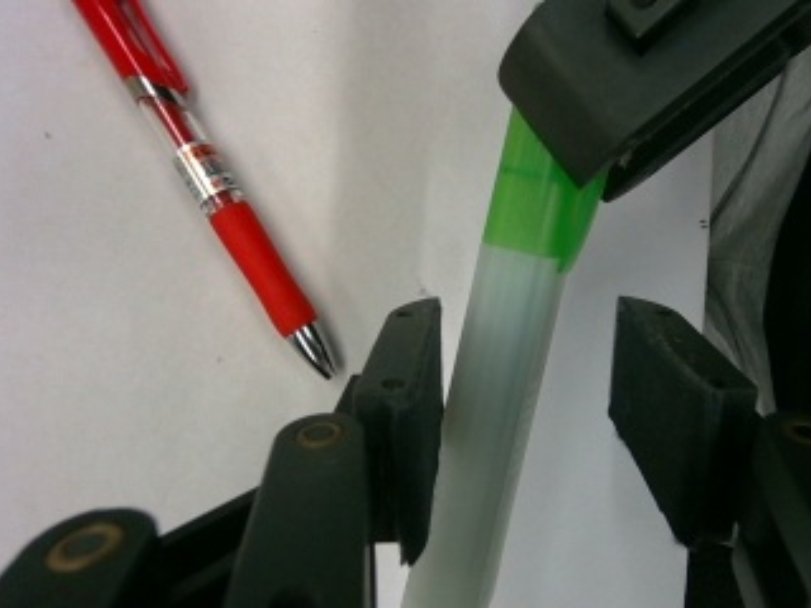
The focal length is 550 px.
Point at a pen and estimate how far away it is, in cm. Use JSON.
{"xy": [193, 163], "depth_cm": 14.9}
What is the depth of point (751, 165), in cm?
30.5
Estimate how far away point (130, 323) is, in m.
0.156
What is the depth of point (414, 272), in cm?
16.4
